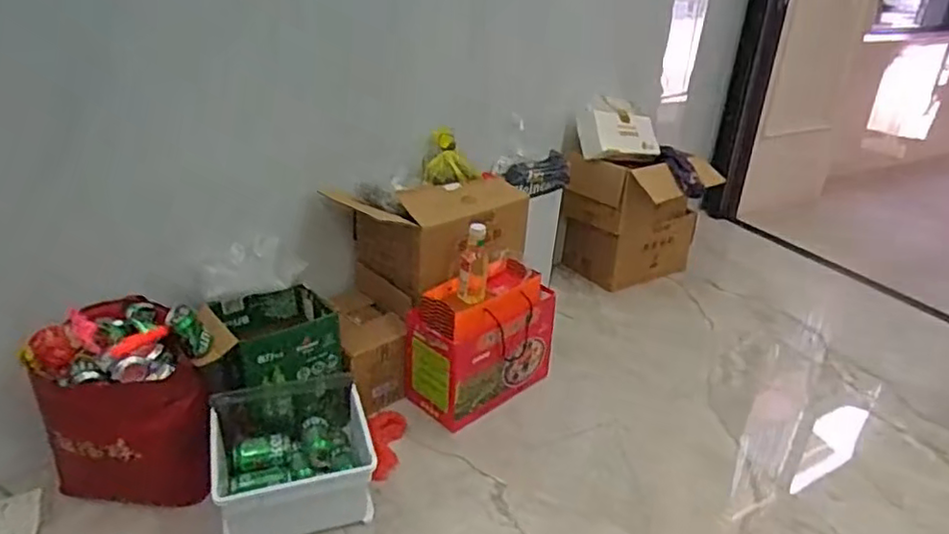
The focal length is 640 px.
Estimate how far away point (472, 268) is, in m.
1.58
